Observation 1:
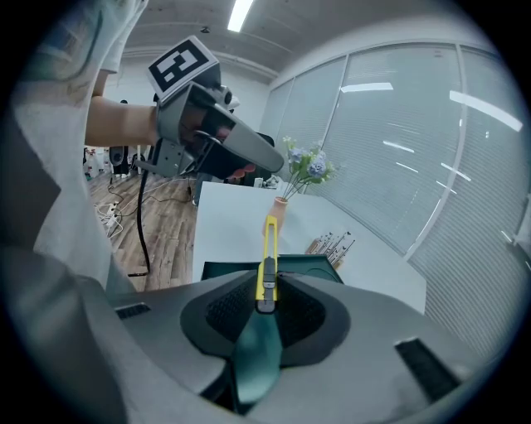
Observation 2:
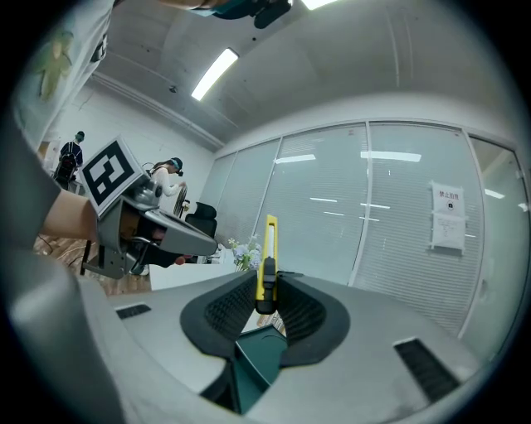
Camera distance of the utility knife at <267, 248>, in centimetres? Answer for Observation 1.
approximately 13.0 centimeters
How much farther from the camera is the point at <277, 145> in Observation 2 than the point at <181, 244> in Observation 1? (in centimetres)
61.2 centimeters
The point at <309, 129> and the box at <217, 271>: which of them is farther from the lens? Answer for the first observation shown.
the point at <309, 129>
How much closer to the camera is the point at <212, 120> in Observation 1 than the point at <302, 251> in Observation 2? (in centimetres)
96.3 centimeters
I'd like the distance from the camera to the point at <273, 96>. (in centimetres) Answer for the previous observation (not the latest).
approximately 223.1 centimeters
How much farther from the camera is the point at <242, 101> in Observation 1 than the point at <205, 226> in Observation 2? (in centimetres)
99.2 centimeters
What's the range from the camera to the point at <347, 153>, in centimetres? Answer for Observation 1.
approximately 90.5 centimeters
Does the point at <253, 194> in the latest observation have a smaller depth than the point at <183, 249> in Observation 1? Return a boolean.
false
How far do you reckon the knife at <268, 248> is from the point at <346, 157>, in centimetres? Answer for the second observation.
approximately 130.1 centimeters
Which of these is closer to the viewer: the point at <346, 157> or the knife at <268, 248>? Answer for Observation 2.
the knife at <268, 248>
